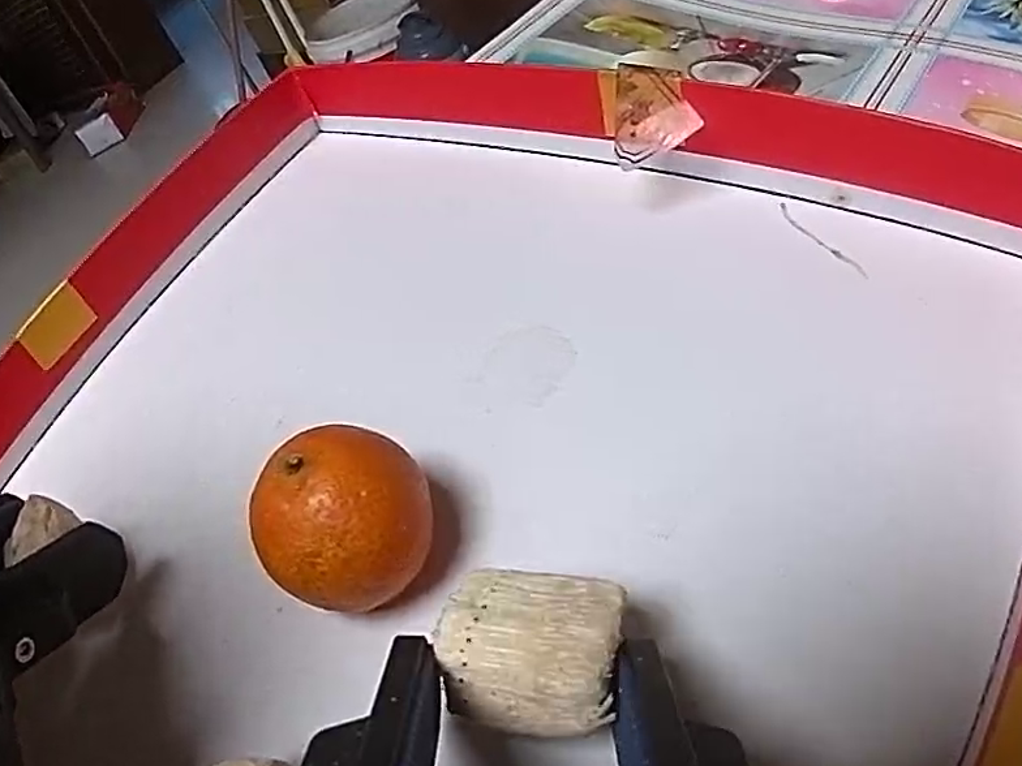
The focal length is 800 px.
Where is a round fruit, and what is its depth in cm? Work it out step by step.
Pixel: (338, 508)
Opposite edges: (340, 425), (340, 610)
Size in the image = 610 - 425 = 185 px
Physical size ≈ 3.2 cm
Distance from the camera = focal length * physical size / size in the image = 800 * 3.2 / 185 = 13.8 cm
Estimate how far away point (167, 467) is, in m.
0.191
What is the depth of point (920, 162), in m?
0.161
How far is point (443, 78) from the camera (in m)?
0.226
